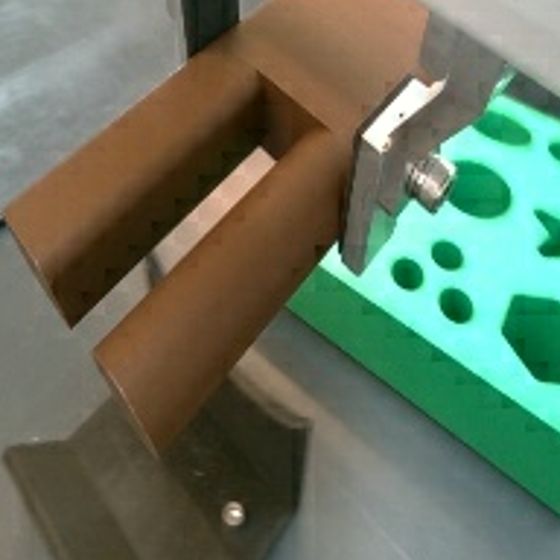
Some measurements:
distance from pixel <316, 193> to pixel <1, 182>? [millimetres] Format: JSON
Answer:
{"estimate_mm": 343}
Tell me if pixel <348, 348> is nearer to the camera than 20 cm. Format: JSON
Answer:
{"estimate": false}
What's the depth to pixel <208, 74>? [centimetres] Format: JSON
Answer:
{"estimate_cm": 13.7}
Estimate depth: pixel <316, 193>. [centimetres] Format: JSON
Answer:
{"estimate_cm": 12.2}
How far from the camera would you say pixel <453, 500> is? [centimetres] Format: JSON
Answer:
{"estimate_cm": 27.2}
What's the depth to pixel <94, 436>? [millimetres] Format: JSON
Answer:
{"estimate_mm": 271}
